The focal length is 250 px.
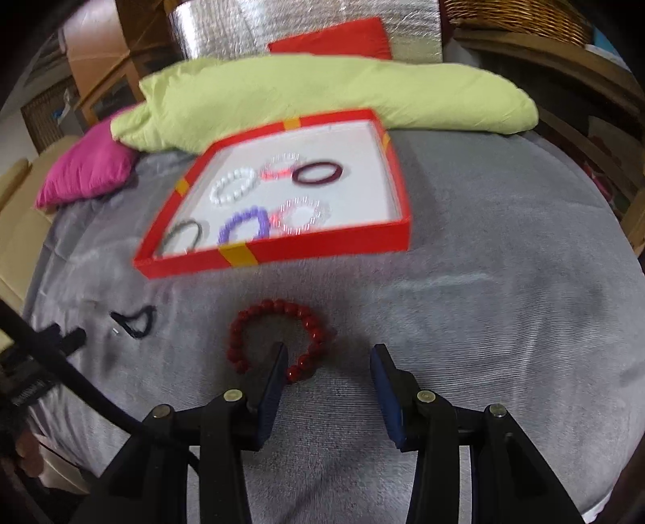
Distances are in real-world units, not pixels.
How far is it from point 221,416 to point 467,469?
12.9 centimetres

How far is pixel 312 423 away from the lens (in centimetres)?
12.3

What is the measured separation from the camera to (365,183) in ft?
0.740

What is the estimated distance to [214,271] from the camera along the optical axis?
0.201m

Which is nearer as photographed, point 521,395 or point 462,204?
point 521,395

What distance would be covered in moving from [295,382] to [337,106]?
0.373 metres

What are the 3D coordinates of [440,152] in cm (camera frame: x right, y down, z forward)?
(14.5, -16.8, 26.1)

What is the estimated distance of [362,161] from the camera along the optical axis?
9.91 inches

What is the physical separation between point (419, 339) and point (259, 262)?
131 millimetres

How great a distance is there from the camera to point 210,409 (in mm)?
67

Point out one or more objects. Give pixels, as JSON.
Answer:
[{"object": "red bead bracelet", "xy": [278, 308]}]

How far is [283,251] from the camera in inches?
7.06

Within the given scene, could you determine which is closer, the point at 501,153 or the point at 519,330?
the point at 519,330

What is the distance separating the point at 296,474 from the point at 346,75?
468 millimetres

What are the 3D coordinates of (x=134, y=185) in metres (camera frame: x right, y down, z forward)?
(-0.487, -0.250, 0.448)

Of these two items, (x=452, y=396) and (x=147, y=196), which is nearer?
(x=452, y=396)

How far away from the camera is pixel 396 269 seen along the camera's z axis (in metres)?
0.169

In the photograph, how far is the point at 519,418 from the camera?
9.7 cm
